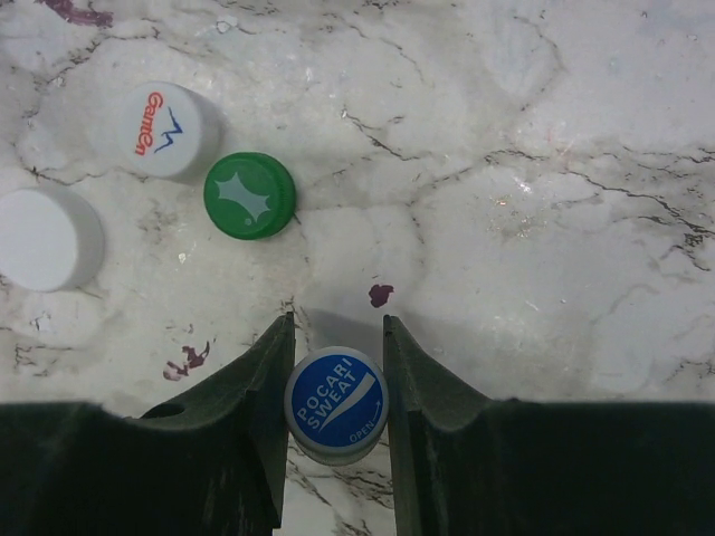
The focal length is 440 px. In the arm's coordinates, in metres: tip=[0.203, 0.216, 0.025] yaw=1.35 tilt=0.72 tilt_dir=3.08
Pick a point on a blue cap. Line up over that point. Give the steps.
Blue cap: at (335, 404)
Spot straight below the gripper: (343, 328)
Offset right in the image ≈ 0.005 m
Offset up in the image ≈ -0.009 m
Image right, in the arm's axes = (cos(yaw), sin(yaw)) = (cos(1.35), sin(1.35)) = (0.219, 0.976)
Image up, in the arm's axes = (-sin(yaw), cos(yaw)) = (-0.976, 0.219)
Move = offset right × image right + offset up × image up = 0.005 × (0.219, 0.976) + (-0.009) × (-0.976, 0.219) = (0.010, 0.003) m
Target = tip + move = (0.203, 0.216) + (0.010, 0.003) = (0.213, 0.219) m
Distance to move = √(0.010² + 0.003²) = 0.010 m
Lined up before the move (within 0.02 m)? 0.010 < 0.02, so yes
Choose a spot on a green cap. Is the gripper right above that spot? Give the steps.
Green cap: at (249, 195)
Spot straight below the gripper: (343, 328)
Offset right in the image ≈ -0.029 m
Offset up in the image ≈ 0.045 m
Image right, in the arm's axes = (cos(yaw), sin(yaw)) = (cos(1.35), sin(1.35)) = (0.219, 0.976)
Image up, in the arm's axes = (-sin(yaw), cos(yaw)) = (-0.976, 0.219)
Move = offset right × image right + offset up × image up = -0.029 × (0.219, 0.976) + 0.045 × (-0.976, 0.219) = (-0.050, -0.018) m
Target = tip + move = (0.203, 0.216) + (-0.050, -0.018) = (0.153, 0.198) m
Distance to move = √((-0.050)² + (-0.018)²) = 0.053 m
Lined up (within 0.02 m)? 0.053 ≥ 0.02, so no
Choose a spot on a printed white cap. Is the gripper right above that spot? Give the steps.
Printed white cap: at (162, 131)
Spot straight below the gripper: (343, 328)
Offset right in the image ≈ -0.058 m
Offset up in the image ≈ 0.067 m
Image right, in the arm's axes = (cos(yaw), sin(yaw)) = (cos(1.35), sin(1.35)) = (0.219, 0.976)
Image up, in the arm's axes = (-sin(yaw), cos(yaw)) = (-0.976, 0.219)
Move = offset right × image right + offset up × image up = -0.058 × (0.219, 0.976) + 0.067 × (-0.976, 0.219) = (-0.078, -0.042) m
Target = tip + move = (0.203, 0.216) + (-0.078, -0.042) = (0.125, 0.174) m
Distance to move = √((-0.078)² + (-0.042)²) = 0.089 m
Lined up (within 0.02 m)? 0.089 ≥ 0.02, so no
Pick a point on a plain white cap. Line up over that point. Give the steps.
Plain white cap: at (45, 238)
Spot straight below the gripper: (343, 328)
Offset right in the image ≈ -0.111 m
Offset up in the image ≈ 0.032 m
Image right, in the arm's axes = (cos(yaw), sin(yaw)) = (cos(1.35), sin(1.35)) = (0.219, 0.976)
Image up, in the arm's axes = (-sin(yaw), cos(yaw)) = (-0.976, 0.219)
Move = offset right × image right + offset up × image up = -0.111 × (0.219, 0.976) + 0.032 × (-0.976, 0.219) = (-0.056, -0.101) m
Target = tip + move = (0.203, 0.216) + (-0.056, -0.101) = (0.147, 0.115) m
Distance to move = √((-0.056)² + (-0.101)²) = 0.115 m
Lined up before the move (within 0.02 m)? 0.115 ≥ 0.02, so no
